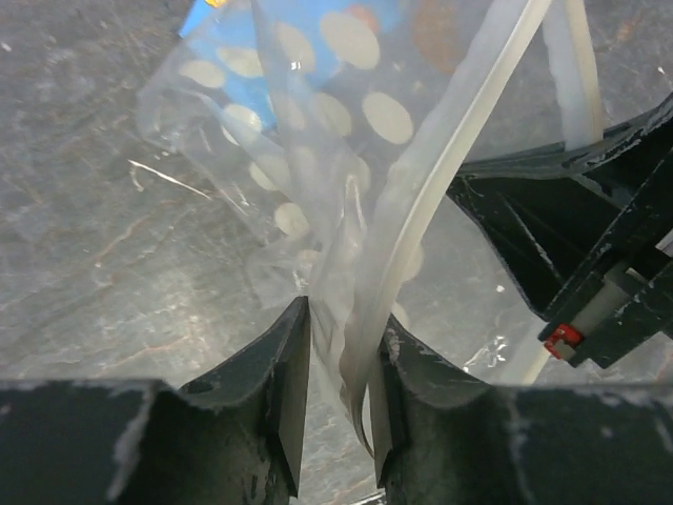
Query: Looking at this photo, is the spot at pixel <483, 379> farther from the camera than the spot at pixel <580, 348>? Answer yes or no.
Result: yes
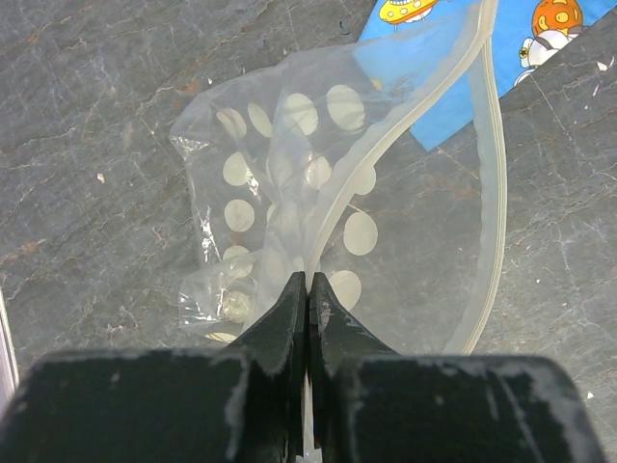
Query: Looking at this photo, is the spot at pixel <433, 174> farther from the camera than the spot at pixel <282, 446>? Answer yes or no.
Result: yes
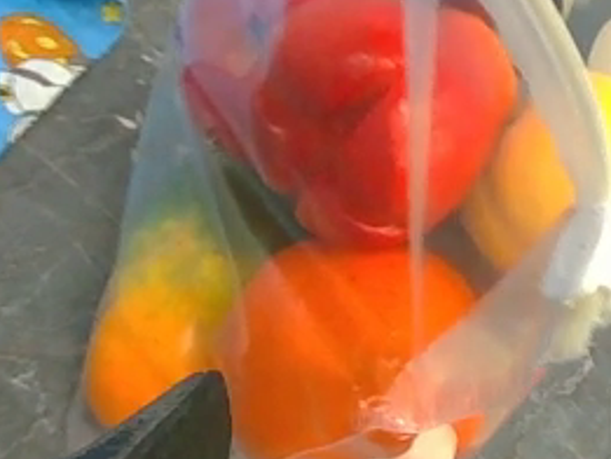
Query: Looking at this photo, is the spot at pixel <19, 29> farther from the camera than the spot at pixel <595, 275>? Answer yes or no.
Result: yes
